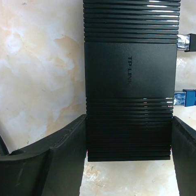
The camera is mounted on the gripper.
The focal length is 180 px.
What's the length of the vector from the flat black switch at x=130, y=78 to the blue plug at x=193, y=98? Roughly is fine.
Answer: 0.06 m
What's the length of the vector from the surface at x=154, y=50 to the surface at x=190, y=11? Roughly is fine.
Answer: 0.07 m
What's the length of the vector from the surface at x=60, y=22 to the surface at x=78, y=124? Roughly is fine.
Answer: 0.09 m
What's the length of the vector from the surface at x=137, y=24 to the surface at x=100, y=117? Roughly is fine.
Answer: 0.07 m
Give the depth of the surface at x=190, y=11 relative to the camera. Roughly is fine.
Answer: 0.15 m
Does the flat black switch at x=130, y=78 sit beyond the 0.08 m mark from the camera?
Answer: yes
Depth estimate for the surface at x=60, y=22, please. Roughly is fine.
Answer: 0.15 m
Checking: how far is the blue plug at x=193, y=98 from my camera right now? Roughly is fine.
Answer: 0.13 m
